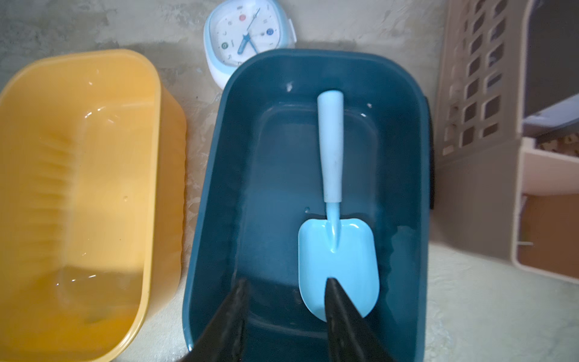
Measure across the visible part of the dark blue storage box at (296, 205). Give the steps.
True size: about 16.7 cm
Opposite edges: (200, 203), (428, 210)
Size in the image = sqrt((428 - 200)^2 + (210 - 203)^2) = 228 px
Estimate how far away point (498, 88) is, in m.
0.15
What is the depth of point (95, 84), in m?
0.22
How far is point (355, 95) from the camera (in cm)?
20.5
